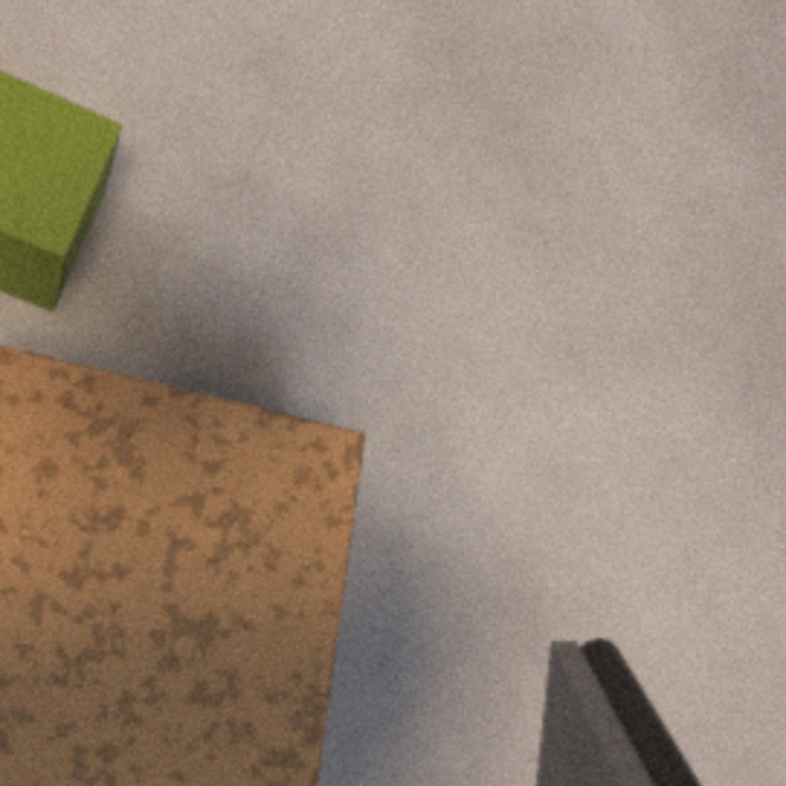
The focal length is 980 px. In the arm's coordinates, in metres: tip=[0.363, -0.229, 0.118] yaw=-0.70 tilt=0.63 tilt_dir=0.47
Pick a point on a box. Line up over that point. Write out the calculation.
Box: at (97, 674)
Going straight down, the gripper lands at: (78, 712)
Gap right in the image ~ 0.003 m
Gap up in the image ~ 0.005 m
Image right, in the arm's axes = (cos(yaw), sin(yaw)) = (cos(-0.70), sin(-0.70)) = (0.765, -0.644)
Image up, in the arm's axes = (-sin(yaw), cos(yaw)) = (0.644, 0.765)
Move = gap right * image right + gap up * image up = 0.003 * (0.765, -0.644) + 0.005 * (0.644, 0.765) = (0.006, 0.002) m
New position = tip + move = (0.363, -0.229) + (0.006, 0.002) = (0.369, -0.227) m
Distance to move = sqrt(0.006**2 + 0.002**2) = 0.006 m
Already lined up (within 0.02 m)? 0.006 < 0.02, so yes
